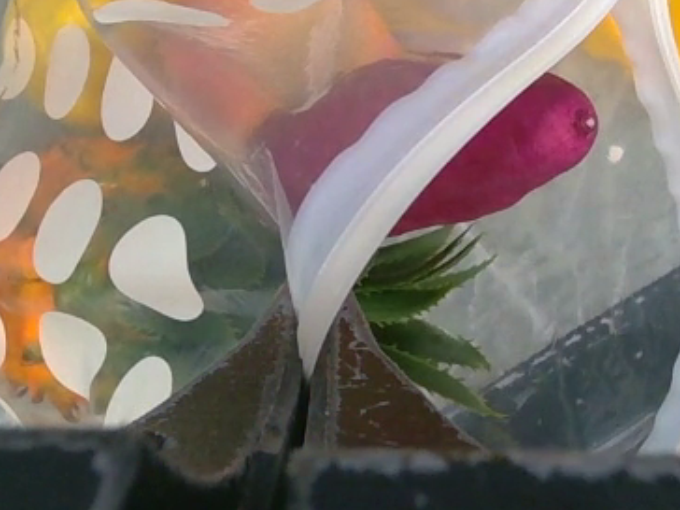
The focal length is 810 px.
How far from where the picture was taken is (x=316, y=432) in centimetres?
8.5

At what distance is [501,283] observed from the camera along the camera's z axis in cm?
39.9

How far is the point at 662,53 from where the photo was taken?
5.86 inches

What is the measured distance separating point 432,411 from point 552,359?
1.126ft

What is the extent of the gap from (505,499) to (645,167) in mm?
408

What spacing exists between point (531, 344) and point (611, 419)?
0.216 ft

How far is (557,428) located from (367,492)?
1.353ft

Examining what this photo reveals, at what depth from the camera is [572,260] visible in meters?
0.41

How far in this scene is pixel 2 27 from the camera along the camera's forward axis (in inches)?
12.56

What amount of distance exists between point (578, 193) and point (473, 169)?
24.8cm

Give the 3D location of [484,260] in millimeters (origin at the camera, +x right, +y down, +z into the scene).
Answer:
(71, 2, 394)

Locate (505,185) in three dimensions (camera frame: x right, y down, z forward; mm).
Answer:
(36, -15, 173)

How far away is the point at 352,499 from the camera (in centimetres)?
3.3

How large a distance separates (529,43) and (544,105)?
43 mm

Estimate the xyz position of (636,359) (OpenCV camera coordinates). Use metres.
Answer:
(0.157, 0.055, 0.428)

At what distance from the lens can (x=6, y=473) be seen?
3.4 cm

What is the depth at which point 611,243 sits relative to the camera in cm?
41.2

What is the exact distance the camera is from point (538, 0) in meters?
0.13
